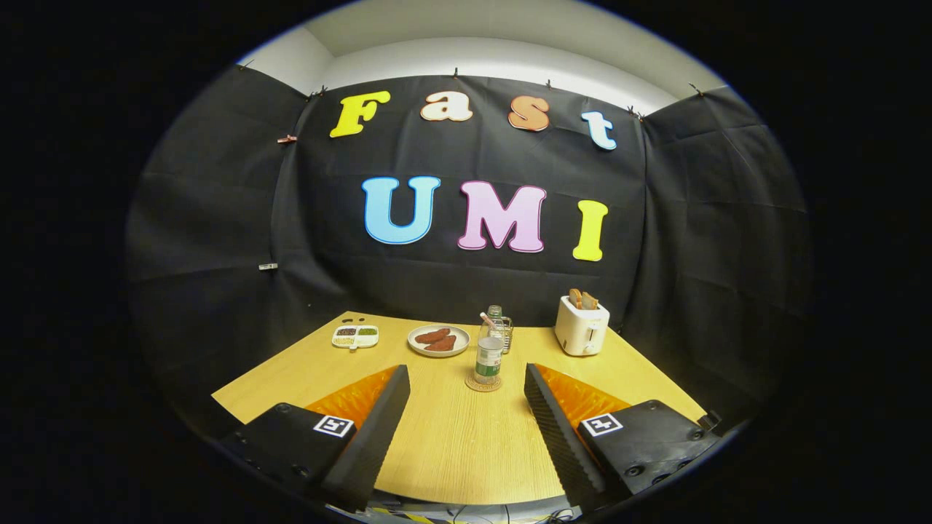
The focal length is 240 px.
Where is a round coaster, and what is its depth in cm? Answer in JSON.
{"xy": [474, 384], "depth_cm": 49.6}
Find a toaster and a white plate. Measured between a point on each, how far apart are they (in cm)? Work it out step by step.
Toaster: at (580, 326), depth ≈ 62.1 cm
White plate: at (422, 330), depth ≈ 78.8 cm
Difference in the image plane ≈ 48.6 cm
Depth difference = 78.8 - 62.1 = 16.7 cm
Distance = √(difference in the image plane² + depth difference²) = √(48.6² + 16.7²) = 51.4 cm
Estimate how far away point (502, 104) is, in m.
0.797
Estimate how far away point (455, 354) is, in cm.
65.8
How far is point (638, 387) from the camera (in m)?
0.415
